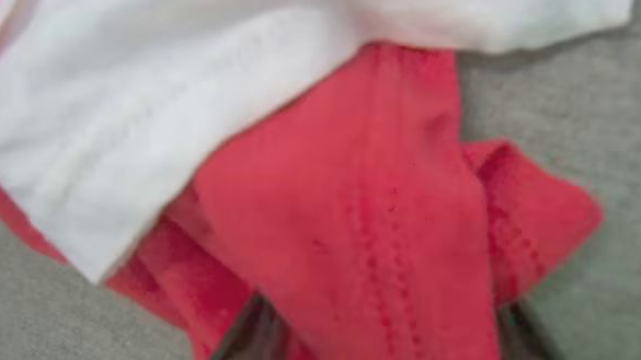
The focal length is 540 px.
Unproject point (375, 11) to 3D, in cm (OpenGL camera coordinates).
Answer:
(1.0, 3.1, -10.3)

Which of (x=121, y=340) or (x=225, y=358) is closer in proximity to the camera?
(x=225, y=358)

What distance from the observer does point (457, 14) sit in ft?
0.332

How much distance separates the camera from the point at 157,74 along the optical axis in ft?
0.348

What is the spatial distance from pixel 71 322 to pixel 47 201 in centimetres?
4.6

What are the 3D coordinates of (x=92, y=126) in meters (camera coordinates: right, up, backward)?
(-0.042, 0.009, -0.105)

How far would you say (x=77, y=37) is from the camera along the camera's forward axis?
0.104m

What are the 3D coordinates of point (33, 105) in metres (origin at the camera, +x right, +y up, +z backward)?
(-0.052, 0.013, -0.106)

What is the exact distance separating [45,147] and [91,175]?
1.1 cm

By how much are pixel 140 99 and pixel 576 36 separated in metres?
0.087

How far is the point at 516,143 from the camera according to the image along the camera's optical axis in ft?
0.355

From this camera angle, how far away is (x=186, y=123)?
0.336ft

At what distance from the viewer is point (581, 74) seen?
0.108 m

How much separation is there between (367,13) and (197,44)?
0.032 metres

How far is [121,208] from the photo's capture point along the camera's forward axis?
102mm

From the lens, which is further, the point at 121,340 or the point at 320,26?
the point at 121,340

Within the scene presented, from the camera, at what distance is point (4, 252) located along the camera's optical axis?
5.83 inches

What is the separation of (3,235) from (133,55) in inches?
2.98

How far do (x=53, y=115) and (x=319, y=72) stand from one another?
5.0 cm

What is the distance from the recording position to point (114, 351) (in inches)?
5.16
